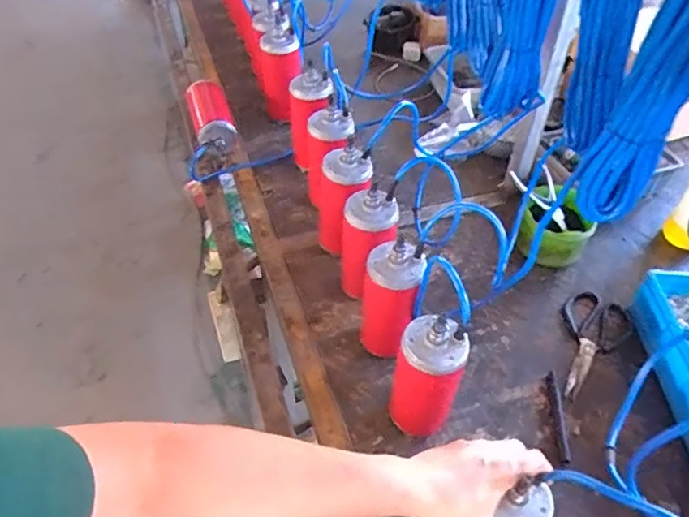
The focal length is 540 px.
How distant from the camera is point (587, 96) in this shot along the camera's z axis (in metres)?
0.526

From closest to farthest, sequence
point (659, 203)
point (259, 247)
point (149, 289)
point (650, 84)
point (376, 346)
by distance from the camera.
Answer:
point (650, 84), point (376, 346), point (259, 247), point (659, 203), point (149, 289)

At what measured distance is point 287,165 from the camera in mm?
1026

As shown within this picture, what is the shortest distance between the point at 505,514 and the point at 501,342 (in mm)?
328

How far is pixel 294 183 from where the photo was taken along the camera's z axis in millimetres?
997

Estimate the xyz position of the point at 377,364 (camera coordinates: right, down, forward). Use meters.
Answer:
(0.048, 0.151, 0.765)

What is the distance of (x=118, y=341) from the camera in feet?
6.345

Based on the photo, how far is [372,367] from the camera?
2.498 ft

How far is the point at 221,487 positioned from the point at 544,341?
0.562 metres

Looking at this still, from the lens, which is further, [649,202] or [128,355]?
[128,355]

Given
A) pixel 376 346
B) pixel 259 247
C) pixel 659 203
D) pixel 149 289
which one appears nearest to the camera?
pixel 376 346

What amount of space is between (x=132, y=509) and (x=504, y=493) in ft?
1.064

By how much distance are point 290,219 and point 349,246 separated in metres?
0.197

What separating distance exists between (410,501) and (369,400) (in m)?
0.275

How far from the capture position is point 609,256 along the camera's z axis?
2.971ft

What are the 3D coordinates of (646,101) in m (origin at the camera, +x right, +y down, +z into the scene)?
(0.235, -0.122, 0.412)

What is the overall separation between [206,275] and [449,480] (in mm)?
1459

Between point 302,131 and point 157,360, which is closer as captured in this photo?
point 302,131

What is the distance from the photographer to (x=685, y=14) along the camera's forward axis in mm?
364

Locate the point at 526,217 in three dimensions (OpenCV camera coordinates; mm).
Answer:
(268, -61, 784)

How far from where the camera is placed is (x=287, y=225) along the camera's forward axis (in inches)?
37.61

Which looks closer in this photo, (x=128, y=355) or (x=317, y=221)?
(x=317, y=221)

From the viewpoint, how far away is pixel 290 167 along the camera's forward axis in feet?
3.355
